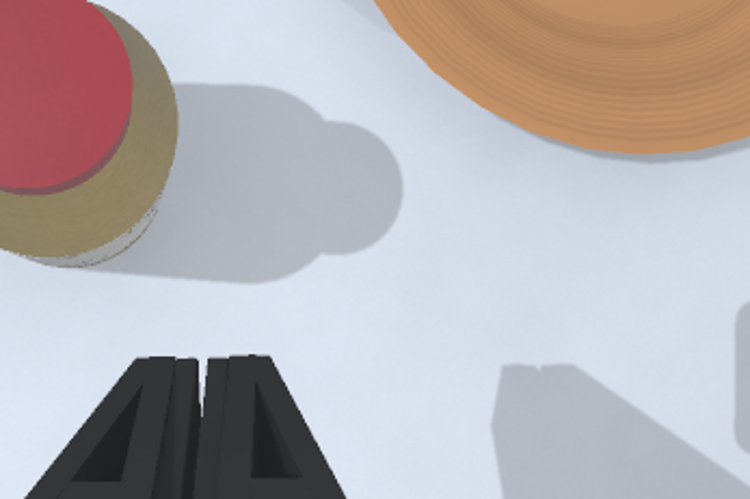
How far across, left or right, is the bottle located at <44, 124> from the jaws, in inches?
left: 1.0 inches

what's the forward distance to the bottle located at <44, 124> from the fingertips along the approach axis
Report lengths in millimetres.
47 millimetres

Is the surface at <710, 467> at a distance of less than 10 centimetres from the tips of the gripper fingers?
nope

